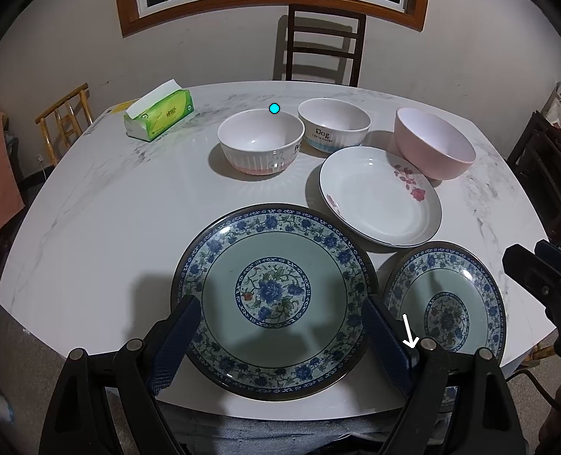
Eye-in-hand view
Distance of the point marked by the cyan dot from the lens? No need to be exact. The depth is 44 cm.
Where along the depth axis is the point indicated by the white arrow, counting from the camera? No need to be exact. Around 7 cm.
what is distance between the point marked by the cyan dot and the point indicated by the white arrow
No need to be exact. roughly 48 cm
